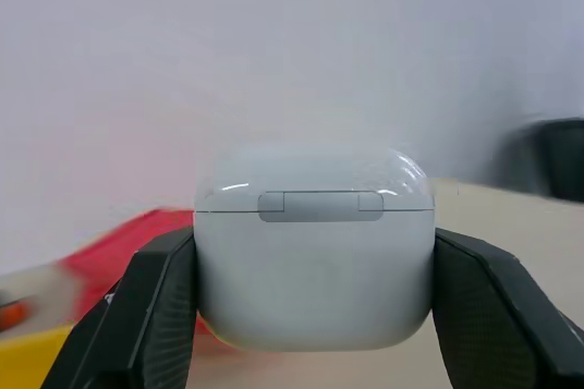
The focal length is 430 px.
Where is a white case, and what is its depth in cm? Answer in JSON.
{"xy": [313, 236], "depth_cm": 8.7}
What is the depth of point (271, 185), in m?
0.088
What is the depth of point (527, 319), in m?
0.061
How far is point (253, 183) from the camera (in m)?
0.088
